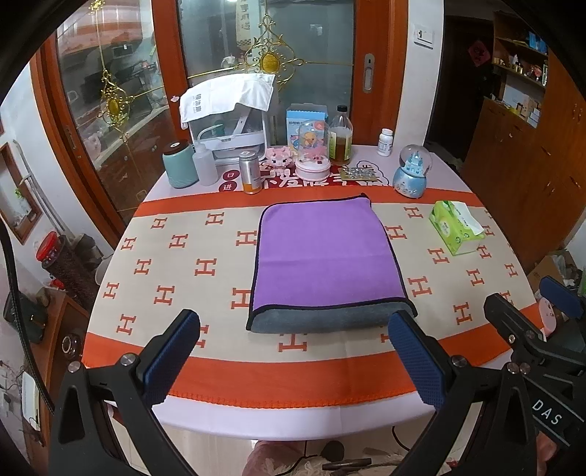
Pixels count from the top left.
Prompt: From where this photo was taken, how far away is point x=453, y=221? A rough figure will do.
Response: around 0.43 meters

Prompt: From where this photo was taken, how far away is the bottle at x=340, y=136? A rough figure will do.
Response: around 0.61 meters

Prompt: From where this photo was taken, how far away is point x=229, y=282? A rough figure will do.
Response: around 0.43 meters

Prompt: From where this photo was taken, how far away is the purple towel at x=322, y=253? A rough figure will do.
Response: around 0.46 meters

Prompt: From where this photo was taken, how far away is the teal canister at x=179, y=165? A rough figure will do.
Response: around 0.59 meters

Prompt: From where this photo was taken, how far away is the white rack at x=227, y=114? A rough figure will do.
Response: around 0.58 meters

